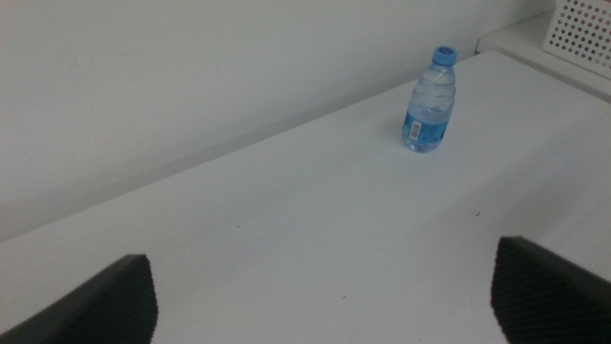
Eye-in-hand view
- Judging by the image, how wide do you think the bottle is, in meters? Number only.
= 0.063
- So how long's the bottle, in meters? Number only.
= 0.164
- Depth reading at the white perforated basket, in meters? Number only.
= 0.891
